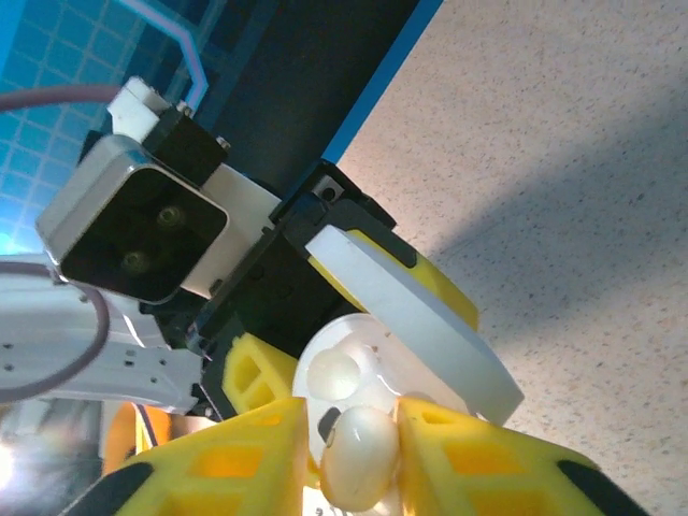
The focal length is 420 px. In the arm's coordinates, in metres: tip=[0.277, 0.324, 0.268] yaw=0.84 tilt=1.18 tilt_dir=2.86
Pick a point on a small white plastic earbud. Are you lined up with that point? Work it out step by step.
Small white plastic earbud: at (361, 450)
Spot straight below the gripper: (669, 468)
Error right in the image ≈ 0.010 m (as if seen from straight overhead; perspective puts the point's pixel left of the landing spot)
Error up in the image ≈ -0.008 m (as if seen from straight overhead; perspective puts the point's pixel above the landing spot)
Image right, in the arm's axes = (cos(yaw), sin(yaw)) = (cos(0.84), sin(0.84)) = (0.667, 0.745)
Image up, in the arm's axes = (-sin(yaw), cos(yaw)) = (-0.745, 0.667)
Move = error right × image right + error up × image up = 0.010 × (0.667, 0.745) + (-0.008) × (-0.745, 0.667) = (0.013, 0.002) m
New position = tip + move = (0.277, 0.324) + (0.013, 0.002) = (0.290, 0.326) m
Length of the move = √(0.013² + 0.002²) = 0.013 m
Lined up (within 0.02 m)? 0.013 < 0.02, so yes
